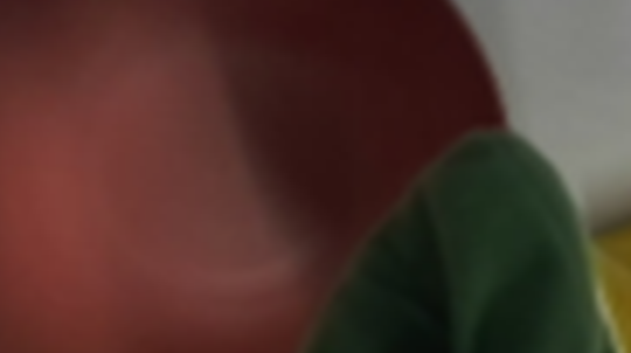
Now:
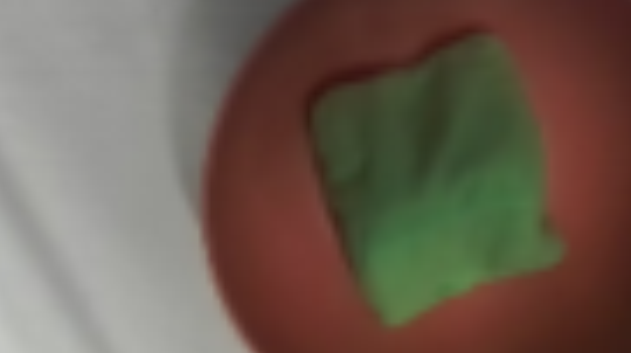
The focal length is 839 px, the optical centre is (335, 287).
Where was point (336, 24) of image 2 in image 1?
out of view
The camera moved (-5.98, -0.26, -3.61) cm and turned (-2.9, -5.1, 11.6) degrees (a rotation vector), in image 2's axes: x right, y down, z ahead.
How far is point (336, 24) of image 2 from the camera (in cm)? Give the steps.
In image 1: out of view, so can't triangulate
Depth ≈ 29.3 cm
